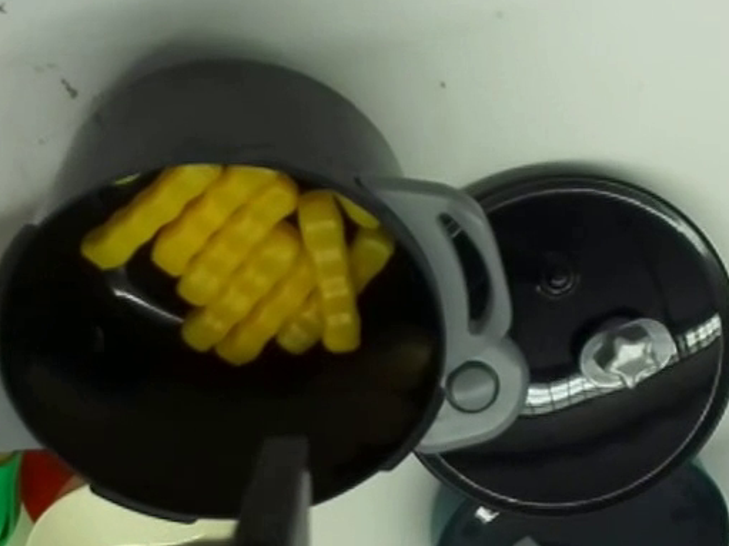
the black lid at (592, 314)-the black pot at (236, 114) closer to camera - The black pot.
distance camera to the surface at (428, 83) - 326 millimeters.
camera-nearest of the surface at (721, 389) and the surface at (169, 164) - The surface at (169, 164).
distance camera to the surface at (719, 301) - 352 millimeters.
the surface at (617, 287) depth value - 347 millimeters.
